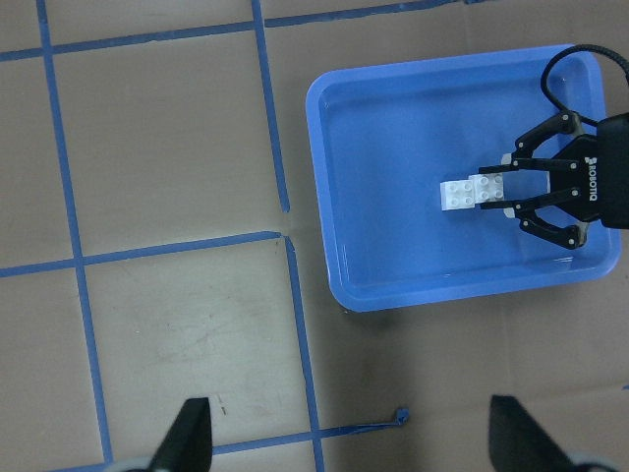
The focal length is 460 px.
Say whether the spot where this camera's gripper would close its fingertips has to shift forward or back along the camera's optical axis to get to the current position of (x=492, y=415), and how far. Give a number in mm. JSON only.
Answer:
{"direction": "back", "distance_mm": 19}

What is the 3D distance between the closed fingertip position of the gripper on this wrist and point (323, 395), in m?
0.393

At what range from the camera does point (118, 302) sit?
521 millimetres

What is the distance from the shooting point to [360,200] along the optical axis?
530 millimetres

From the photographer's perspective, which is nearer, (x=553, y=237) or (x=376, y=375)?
(x=553, y=237)

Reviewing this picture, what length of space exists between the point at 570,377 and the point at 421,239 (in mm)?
245

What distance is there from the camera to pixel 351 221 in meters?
0.529

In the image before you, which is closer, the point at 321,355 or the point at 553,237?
the point at 553,237

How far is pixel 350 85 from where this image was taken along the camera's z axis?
1.660 ft

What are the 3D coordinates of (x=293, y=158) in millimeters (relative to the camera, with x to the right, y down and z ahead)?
(-27, -92, 528)

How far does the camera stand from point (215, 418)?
20.77 inches

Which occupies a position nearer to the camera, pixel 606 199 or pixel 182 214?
pixel 606 199

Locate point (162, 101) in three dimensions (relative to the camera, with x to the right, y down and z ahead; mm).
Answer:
(-176, -156, 521)

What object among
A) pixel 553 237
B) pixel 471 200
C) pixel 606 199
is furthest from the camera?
pixel 471 200

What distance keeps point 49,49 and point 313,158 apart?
325 mm

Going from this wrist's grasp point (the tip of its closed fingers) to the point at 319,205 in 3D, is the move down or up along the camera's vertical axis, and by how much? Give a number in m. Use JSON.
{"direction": "up", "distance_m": 0.093}

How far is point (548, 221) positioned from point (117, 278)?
19.86 inches

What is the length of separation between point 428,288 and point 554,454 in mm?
403

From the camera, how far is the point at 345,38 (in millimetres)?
528

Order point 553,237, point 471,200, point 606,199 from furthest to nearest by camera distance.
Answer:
1. point 471,200
2. point 553,237
3. point 606,199

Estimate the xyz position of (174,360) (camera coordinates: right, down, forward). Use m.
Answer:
(-0.164, 0.141, 0.525)

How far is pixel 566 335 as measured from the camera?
21.38 inches

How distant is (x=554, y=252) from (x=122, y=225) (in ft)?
1.659

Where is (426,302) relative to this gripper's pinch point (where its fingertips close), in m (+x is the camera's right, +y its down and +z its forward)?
(0.107, 0.013, 0.341)

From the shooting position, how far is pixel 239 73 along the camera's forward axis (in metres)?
0.524

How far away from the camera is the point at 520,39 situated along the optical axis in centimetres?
53.5

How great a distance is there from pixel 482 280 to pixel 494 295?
4.1 cm
